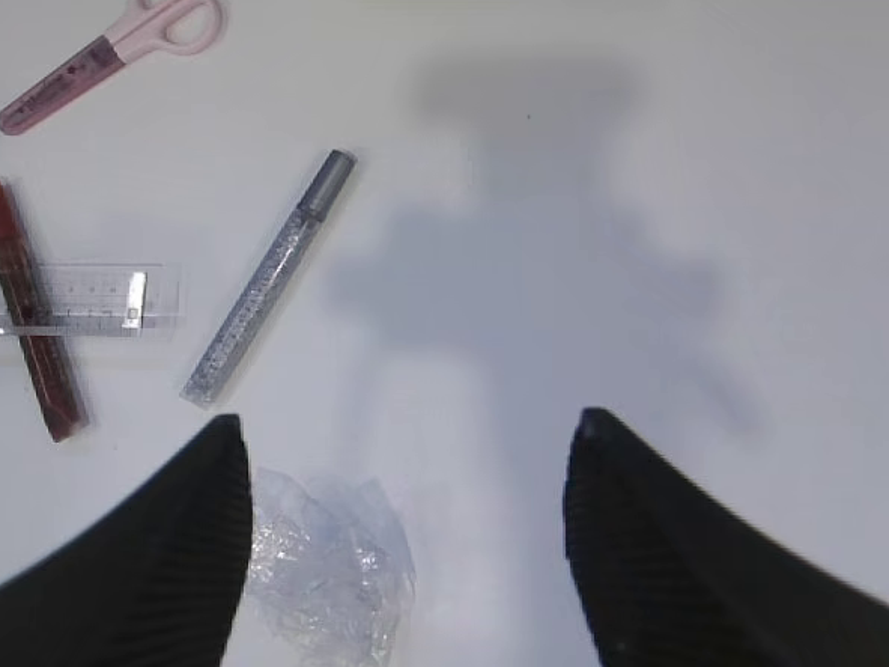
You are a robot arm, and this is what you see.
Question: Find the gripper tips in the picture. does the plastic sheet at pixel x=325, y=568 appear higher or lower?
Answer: lower

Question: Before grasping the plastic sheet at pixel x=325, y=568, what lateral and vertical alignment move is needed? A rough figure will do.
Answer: left: 3 cm, down: 17 cm

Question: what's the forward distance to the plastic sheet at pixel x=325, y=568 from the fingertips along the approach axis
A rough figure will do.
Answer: roughly 14 cm

